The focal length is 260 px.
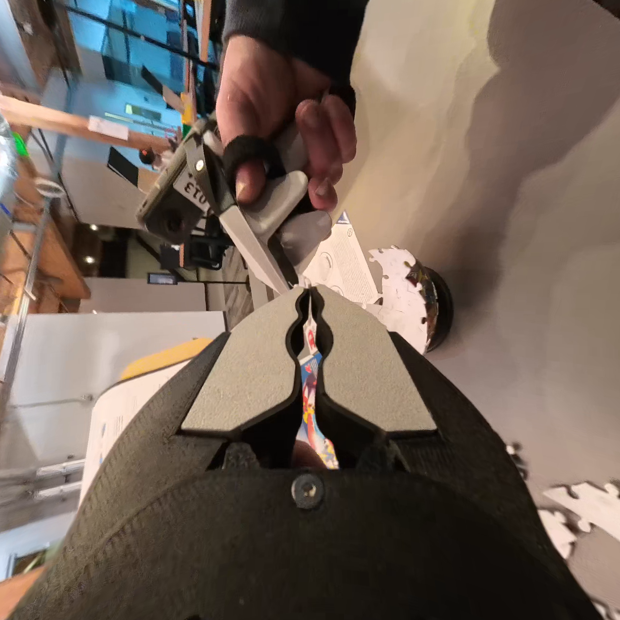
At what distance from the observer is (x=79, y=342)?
402.3 cm

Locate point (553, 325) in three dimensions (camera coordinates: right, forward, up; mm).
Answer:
(160, 171, -10)

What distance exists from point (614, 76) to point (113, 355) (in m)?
5.217

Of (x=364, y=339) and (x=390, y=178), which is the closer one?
(x=364, y=339)

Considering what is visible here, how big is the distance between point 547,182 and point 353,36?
0.165 metres

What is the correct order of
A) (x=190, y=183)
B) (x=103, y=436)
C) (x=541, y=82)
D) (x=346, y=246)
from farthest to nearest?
(x=103, y=436), (x=346, y=246), (x=190, y=183), (x=541, y=82)

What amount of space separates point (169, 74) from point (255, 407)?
6.824 m

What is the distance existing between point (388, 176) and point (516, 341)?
21.6 centimetres

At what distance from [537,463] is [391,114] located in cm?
35.1

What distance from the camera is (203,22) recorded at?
1202 millimetres

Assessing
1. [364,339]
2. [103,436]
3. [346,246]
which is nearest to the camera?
[364,339]

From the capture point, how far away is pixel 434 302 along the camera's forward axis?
20.4 centimetres

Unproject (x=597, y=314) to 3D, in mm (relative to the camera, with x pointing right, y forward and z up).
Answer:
(168, 153, -2)

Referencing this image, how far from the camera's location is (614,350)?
14.7 centimetres

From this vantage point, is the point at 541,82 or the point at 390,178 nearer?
the point at 541,82

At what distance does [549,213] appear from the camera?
0.171m

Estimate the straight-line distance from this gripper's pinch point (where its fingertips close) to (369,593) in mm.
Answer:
117

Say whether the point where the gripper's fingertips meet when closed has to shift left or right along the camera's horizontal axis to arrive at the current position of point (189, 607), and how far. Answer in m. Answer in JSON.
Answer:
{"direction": "left", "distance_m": 0.017}

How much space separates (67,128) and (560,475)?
5.237 metres

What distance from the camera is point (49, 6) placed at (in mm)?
2310

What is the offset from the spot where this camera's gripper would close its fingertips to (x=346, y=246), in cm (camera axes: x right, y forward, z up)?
(5.2, 23.2, 8.1)

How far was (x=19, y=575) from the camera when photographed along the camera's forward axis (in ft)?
5.657

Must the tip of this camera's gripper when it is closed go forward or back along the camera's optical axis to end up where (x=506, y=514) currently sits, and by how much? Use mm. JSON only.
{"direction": "back", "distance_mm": 94}

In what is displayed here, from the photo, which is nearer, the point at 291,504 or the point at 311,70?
the point at 291,504

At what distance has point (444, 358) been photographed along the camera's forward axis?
0.241 metres

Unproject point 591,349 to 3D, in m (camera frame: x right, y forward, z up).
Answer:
(0.168, 0.155, -0.023)

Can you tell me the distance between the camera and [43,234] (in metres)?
4.316
